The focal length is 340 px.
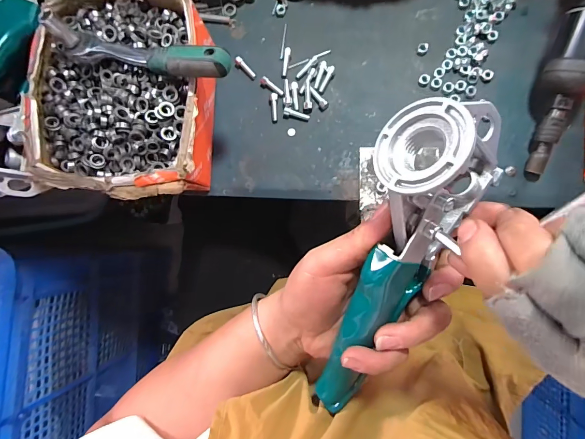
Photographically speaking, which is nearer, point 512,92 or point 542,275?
point 542,275

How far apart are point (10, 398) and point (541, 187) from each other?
0.685m

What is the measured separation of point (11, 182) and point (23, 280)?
0.219 meters

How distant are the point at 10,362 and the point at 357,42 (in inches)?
22.72

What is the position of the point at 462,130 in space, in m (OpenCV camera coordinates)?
(0.073, -0.038, 0.147)

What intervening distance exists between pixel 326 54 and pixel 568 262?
0.287m

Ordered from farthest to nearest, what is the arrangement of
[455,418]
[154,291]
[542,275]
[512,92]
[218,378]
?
[154,291] → [512,92] → [218,378] → [455,418] → [542,275]

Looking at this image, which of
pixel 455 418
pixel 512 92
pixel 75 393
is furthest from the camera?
pixel 75 393

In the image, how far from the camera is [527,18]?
1.081 feet

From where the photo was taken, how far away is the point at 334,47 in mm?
341

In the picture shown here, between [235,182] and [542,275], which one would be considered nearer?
[542,275]

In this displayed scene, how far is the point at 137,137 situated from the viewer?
0.927 ft

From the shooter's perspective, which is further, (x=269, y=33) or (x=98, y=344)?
(x=98, y=344)

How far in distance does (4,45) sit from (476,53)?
1.349ft

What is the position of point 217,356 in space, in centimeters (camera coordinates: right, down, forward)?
(-6.0, 11.0, 27.5)

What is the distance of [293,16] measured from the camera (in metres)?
0.347

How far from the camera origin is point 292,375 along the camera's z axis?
27.5cm

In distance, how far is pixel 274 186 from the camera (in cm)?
33.8

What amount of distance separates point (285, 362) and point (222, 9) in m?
0.344

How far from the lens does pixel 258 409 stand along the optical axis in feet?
0.749

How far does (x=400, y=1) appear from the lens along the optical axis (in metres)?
0.340

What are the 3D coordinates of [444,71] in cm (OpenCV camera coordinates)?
(14.6, -14.2, 33.0)

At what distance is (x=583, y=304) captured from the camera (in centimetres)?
12.3
